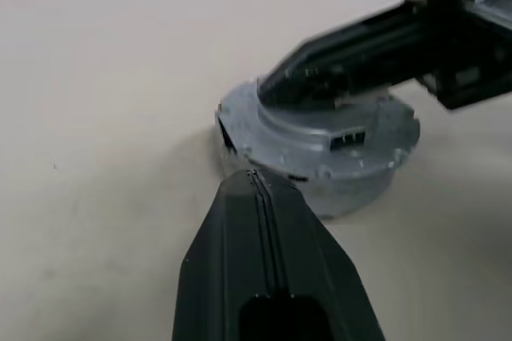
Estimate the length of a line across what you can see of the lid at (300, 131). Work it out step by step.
True span ≈ 8.7 cm
Edges: (222, 124), (414, 143)
Span in pixels = √((414 − 222)² + (143 − 124)²) = 193 px
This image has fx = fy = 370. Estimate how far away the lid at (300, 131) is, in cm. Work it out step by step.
Distance from the camera = focal length × true span / span in pixels = 370 × 8.7 / 193 = 16.7 cm
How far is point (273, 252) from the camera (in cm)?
6.3
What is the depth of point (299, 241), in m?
0.065
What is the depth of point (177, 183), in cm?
19.0
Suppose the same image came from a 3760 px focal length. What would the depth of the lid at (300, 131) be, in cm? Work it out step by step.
Distance from the camera = focal length × true span / span in pixels = 3760 × 8.7 / 193 = 169.5 cm
